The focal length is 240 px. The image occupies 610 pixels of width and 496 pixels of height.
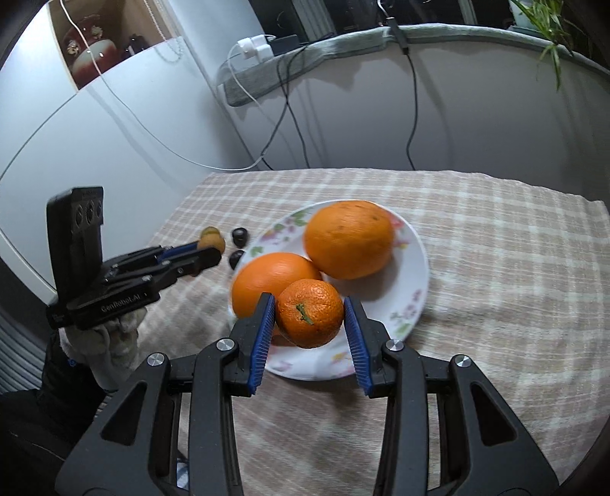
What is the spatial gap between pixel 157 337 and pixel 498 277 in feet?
1.293

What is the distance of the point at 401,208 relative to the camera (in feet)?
0.832

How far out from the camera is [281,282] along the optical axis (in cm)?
16.4

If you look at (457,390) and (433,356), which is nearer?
(457,390)

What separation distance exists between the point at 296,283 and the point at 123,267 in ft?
0.603

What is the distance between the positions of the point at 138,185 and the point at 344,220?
486 millimetres

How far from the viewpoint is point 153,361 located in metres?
0.062

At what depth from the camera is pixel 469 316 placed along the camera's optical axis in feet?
0.489

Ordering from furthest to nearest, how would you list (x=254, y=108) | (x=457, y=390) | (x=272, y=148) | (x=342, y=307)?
1. (x=272, y=148)
2. (x=254, y=108)
3. (x=342, y=307)
4. (x=457, y=390)

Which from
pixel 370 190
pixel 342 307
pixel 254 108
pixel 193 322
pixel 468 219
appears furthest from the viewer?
pixel 254 108

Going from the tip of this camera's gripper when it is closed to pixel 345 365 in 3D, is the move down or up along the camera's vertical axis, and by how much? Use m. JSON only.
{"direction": "down", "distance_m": 0.047}

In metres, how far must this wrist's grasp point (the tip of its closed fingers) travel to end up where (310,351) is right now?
0.060

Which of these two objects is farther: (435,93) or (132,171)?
(132,171)

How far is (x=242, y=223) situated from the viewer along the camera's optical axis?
34.5 centimetres

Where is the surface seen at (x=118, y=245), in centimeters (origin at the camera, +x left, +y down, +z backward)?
(41.4, 1.0, -39.4)

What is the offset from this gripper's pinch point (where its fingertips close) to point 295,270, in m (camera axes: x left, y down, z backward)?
(0.009, -0.015, -0.041)

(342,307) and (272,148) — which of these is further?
(272,148)

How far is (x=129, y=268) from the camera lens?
0.183 meters

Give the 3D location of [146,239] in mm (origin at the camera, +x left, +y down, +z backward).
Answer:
(372, -3, -451)

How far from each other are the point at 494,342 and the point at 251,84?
0.609m

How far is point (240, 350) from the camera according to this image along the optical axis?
76mm

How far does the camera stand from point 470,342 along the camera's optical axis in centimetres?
13.5

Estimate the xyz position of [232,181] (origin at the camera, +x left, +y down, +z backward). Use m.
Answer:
(0.156, -0.125, -0.464)

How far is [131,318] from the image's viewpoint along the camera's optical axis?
0.515 feet

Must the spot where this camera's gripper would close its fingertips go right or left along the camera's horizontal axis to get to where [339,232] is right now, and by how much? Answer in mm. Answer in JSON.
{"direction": "right", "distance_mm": 21}

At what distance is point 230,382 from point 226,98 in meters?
0.628

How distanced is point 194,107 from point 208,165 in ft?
0.547
